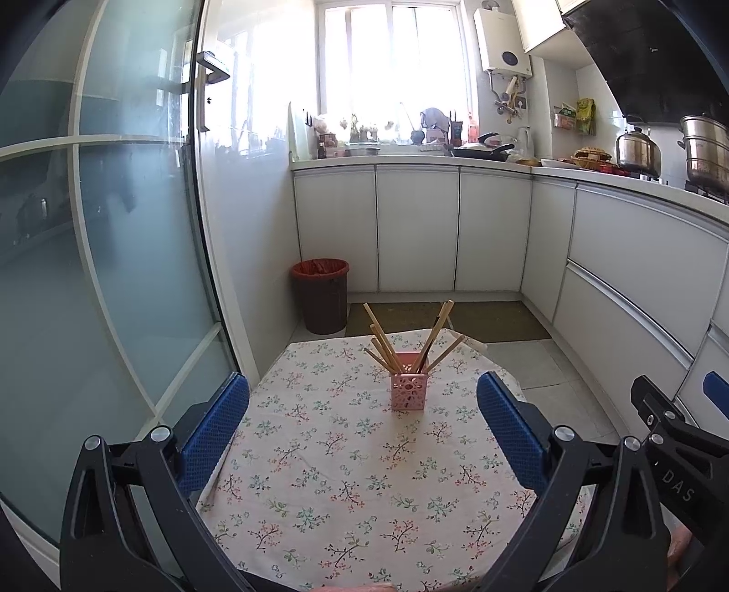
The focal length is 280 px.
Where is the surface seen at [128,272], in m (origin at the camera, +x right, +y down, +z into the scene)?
(-0.314, -0.034, 0.274)

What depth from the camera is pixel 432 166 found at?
118.1cm

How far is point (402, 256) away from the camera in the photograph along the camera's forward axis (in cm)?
138.6

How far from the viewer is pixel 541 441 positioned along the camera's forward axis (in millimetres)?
64

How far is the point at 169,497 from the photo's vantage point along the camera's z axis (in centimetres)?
4.1

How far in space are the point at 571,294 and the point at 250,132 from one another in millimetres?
1356

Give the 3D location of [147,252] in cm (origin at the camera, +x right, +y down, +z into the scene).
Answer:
(-31.6, -6.6, 31.5)

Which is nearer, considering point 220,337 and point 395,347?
point 220,337

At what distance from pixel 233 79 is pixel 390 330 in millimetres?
1198

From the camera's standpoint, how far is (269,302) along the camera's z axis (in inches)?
40.89

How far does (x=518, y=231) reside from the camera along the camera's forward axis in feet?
4.174

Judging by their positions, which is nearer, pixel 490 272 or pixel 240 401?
pixel 240 401

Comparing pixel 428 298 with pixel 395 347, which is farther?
pixel 428 298

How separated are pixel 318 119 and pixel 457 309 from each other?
1.445m

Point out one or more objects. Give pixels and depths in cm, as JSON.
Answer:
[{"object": "holder", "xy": [408, 391], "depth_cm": 51.6}, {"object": "bin", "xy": [320, 296], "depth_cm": 119.3}, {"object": "tablecloth", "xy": [346, 492], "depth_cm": 37.2}]

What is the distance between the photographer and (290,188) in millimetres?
1220

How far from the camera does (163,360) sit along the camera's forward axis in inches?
13.40

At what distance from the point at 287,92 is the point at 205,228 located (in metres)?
1.062
